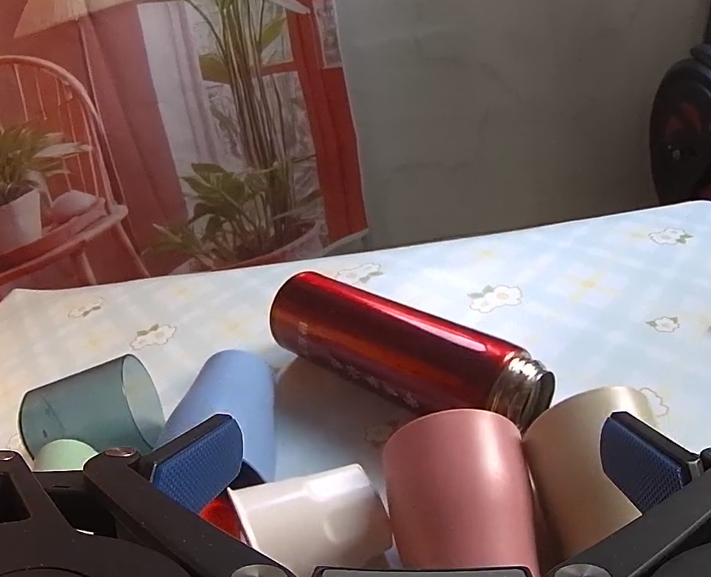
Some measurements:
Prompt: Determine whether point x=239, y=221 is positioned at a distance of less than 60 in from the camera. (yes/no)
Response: Yes

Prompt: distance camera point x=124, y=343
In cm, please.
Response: About 49.7 cm

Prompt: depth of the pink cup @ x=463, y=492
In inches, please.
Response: About 8.8 in

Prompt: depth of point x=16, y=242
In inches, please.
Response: About 34.6 in

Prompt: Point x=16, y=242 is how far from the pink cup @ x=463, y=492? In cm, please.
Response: About 96.2 cm

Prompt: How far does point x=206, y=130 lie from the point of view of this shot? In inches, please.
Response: About 39.7 in

